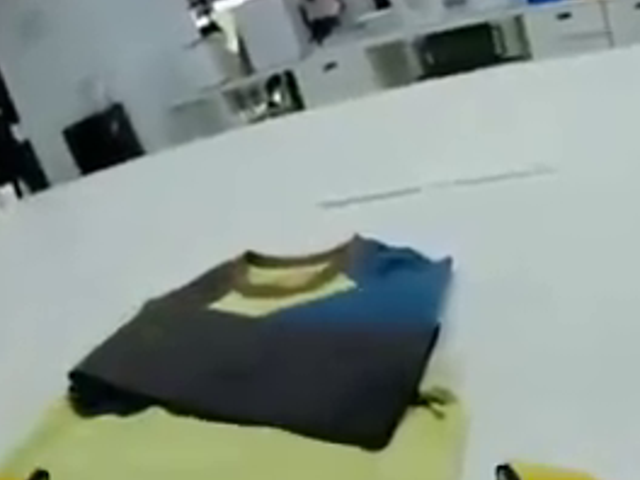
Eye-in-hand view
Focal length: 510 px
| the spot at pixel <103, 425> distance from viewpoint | 0.353 meters |
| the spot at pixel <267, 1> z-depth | 2.433 meters |
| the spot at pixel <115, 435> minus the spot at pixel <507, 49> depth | -2.710 meters |
